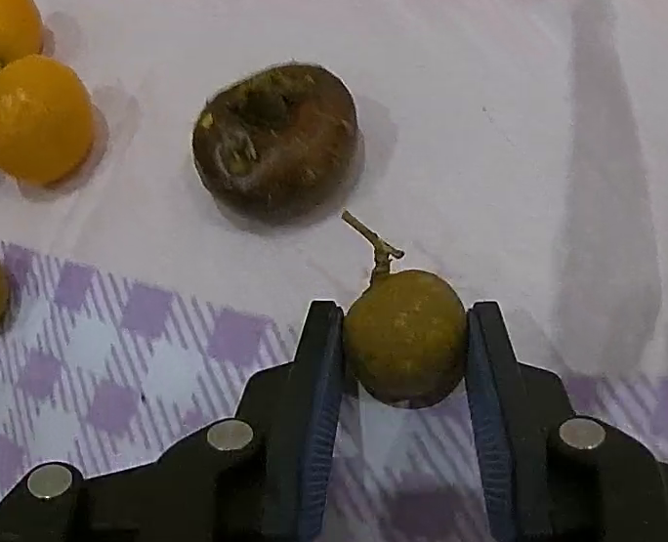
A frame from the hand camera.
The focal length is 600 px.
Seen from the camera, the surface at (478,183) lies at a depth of 14.5 cm.
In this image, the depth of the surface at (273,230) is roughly 15.1 cm.
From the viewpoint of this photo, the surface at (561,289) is 12.8 cm away.
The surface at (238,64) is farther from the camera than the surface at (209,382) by 4.2 cm.
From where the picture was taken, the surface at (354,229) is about 14.7 cm away.
